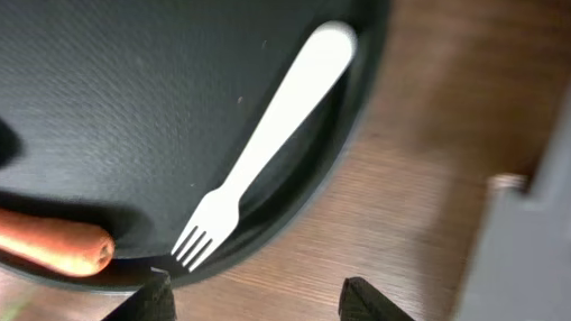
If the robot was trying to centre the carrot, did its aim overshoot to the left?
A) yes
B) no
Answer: B
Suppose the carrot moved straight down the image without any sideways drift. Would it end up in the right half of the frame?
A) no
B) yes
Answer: A
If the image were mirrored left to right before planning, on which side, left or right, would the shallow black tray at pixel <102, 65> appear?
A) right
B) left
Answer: A
